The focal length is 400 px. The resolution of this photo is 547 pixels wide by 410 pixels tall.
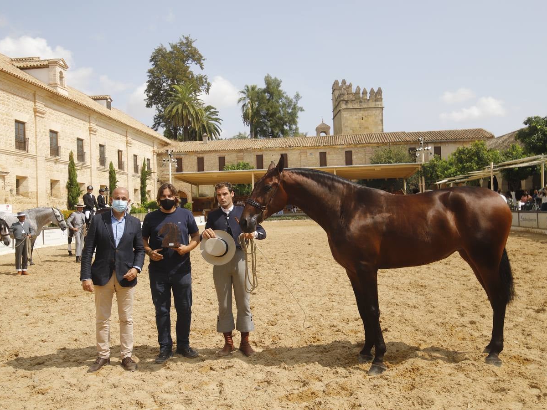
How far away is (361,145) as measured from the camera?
44699mm

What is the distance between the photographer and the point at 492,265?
13.2 feet

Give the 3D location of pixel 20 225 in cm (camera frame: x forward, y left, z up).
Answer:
(979, 625, -51)

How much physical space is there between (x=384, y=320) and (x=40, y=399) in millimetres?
3979

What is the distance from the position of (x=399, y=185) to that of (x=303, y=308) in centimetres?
3749

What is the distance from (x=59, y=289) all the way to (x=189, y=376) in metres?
5.45

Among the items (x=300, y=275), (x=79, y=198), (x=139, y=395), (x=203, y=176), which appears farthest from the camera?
(x=203, y=176)

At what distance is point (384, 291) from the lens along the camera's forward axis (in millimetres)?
6972

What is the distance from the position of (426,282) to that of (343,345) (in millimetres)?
3646

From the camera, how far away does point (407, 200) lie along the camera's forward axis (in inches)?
162

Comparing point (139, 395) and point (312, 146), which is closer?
point (139, 395)

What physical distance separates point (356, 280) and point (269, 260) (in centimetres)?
698

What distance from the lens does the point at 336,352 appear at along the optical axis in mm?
4323

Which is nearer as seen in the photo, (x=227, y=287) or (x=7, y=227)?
(x=227, y=287)

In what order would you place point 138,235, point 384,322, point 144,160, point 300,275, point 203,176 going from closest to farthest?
point 138,235, point 384,322, point 300,275, point 203,176, point 144,160

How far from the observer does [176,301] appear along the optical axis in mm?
4242

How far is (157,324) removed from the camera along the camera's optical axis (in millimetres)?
4196

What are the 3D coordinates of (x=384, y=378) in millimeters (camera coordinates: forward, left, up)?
(3618, -997, -1552)

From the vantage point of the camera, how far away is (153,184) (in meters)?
42.9

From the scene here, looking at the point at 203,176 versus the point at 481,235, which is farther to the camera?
the point at 203,176

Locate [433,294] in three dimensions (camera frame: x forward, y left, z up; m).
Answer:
(6.67, -2.63, -1.47)

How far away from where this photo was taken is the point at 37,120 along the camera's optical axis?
2602cm

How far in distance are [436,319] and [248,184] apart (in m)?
36.7
